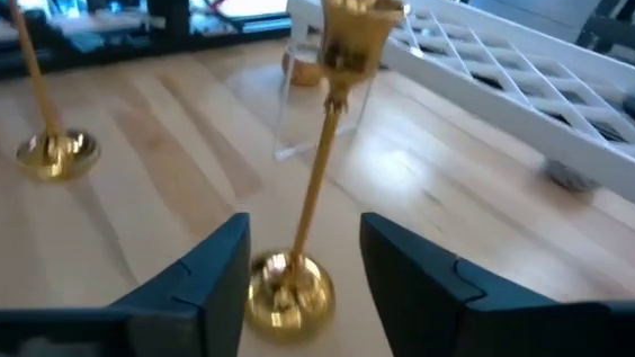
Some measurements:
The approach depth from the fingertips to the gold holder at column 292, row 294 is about four inches.
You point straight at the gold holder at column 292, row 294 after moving zero inches left and four inches down.
